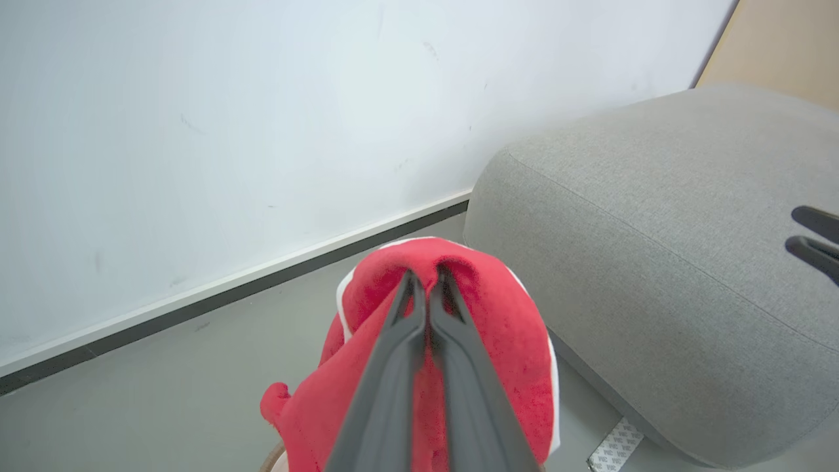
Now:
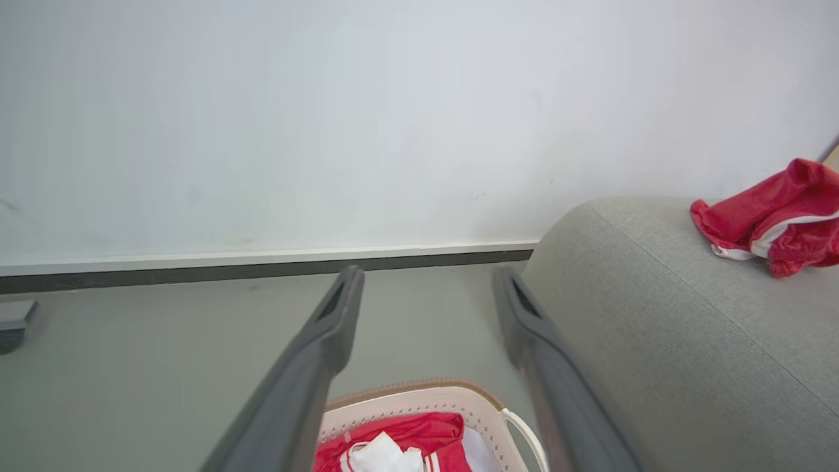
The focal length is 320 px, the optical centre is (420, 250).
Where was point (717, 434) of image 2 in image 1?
[655, 340]
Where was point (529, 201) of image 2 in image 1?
[455, 154]
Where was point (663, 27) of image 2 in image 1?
out of view
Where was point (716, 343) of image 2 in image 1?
[638, 260]
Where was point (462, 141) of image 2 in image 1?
[366, 115]
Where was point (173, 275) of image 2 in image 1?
[113, 340]
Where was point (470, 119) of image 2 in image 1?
[367, 90]
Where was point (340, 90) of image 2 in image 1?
[212, 99]
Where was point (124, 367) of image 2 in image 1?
[98, 450]
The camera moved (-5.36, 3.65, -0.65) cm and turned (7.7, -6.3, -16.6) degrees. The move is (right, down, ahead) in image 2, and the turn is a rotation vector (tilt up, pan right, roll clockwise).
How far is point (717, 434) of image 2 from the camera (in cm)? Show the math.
Match in image 1: (655, 340)
Lens distortion: too large to triangulate
Depth ≈ 34.0 cm
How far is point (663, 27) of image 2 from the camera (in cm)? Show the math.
Match in image 1: out of view, so can't triangulate
Depth ≈ 61.5 cm
